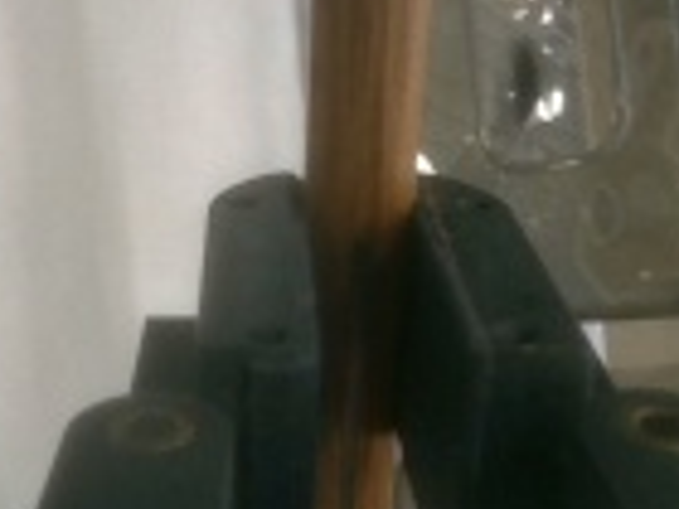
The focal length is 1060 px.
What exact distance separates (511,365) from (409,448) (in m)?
0.021

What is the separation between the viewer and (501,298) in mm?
80

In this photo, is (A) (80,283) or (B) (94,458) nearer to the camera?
(B) (94,458)

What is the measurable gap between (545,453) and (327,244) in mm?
25

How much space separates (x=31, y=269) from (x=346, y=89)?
0.258 ft

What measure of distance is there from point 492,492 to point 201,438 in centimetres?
2.2

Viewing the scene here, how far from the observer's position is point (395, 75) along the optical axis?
0.082 metres

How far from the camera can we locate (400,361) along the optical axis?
94mm

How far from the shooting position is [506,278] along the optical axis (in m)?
0.083

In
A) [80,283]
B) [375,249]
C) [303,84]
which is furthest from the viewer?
[303,84]

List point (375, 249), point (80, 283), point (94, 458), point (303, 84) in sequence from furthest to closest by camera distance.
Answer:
point (303, 84)
point (80, 283)
point (375, 249)
point (94, 458)

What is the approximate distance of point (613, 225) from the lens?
0.224 m

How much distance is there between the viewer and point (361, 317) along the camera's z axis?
0.091m

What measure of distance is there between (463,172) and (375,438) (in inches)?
5.84

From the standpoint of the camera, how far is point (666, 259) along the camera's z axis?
8.67 inches

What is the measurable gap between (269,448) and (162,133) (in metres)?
0.114

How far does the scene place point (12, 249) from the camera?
0.143m

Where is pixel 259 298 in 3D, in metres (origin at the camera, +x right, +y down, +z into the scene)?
(-0.006, 0.003, 0.079)

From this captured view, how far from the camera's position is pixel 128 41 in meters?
0.172

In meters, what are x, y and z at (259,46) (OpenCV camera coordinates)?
(-0.017, -0.043, 0.215)

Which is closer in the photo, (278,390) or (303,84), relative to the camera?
(278,390)

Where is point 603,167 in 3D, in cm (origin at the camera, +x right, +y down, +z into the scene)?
(5.5, -1.9, 22.4)
